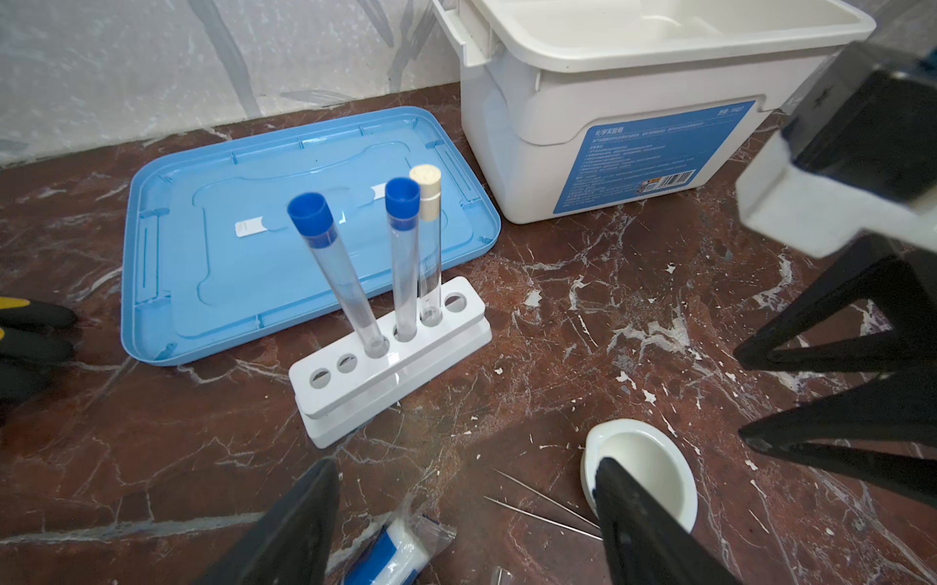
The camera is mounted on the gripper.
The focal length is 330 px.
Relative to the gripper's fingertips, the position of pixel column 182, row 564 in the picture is lower.
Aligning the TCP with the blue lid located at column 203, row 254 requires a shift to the left.
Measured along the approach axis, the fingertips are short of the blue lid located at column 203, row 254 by 23 centimeters.
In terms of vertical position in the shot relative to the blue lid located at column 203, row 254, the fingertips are further down.
